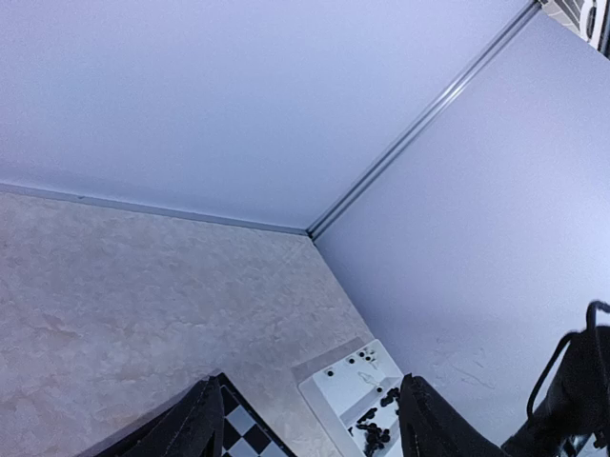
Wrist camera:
Of the spot at pixel (x=299, y=172) and the spot at pixel (x=185, y=209), the more distant from the viewpoint is the spot at pixel (x=299, y=172).
Measured point to point, the spot at pixel (x=76, y=140) and the spot at pixel (x=185, y=209) are 273 mm apart.
Of the pair the spot at pixel (x=424, y=19) and the spot at pixel (x=76, y=140), the one farther out is the spot at pixel (x=424, y=19).
The camera sees the spot at pixel (x=214, y=173) at a depth of 606 mm.
The spot at pixel (x=519, y=434) is at a depth of 180 mm.
The camera's distance to the spot at pixel (x=152, y=377) comes out to 342 mm.
Going straight from the spot at pixel (x=152, y=377) to the spot at pixel (x=424, y=19) covers 749 mm.
A string stretched from the spot at pixel (x=214, y=173) to the spot at pixel (x=299, y=172) would measure 207 mm.
